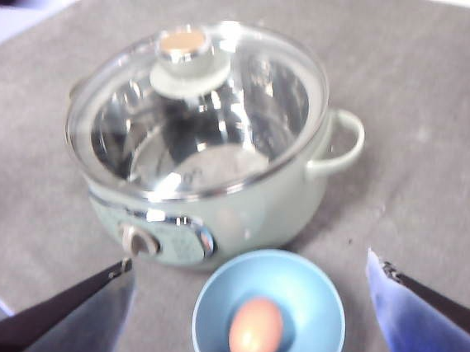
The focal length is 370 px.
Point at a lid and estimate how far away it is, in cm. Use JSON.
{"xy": [200, 111], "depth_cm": 44.9}
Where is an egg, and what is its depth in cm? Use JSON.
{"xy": [255, 330], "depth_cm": 30.7}
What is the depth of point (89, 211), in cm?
44.9
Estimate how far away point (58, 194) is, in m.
0.470
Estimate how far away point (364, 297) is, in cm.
35.4
